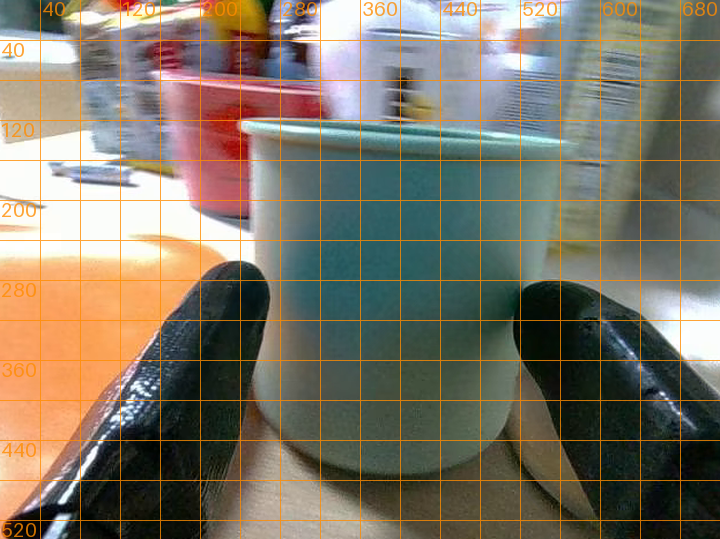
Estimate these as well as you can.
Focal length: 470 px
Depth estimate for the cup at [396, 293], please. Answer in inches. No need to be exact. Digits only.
4
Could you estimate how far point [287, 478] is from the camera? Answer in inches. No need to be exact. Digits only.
4
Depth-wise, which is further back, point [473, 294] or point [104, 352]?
point [104, 352]
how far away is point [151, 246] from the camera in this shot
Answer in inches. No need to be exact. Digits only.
8
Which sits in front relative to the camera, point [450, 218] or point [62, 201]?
point [450, 218]
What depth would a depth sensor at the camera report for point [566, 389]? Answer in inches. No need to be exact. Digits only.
3
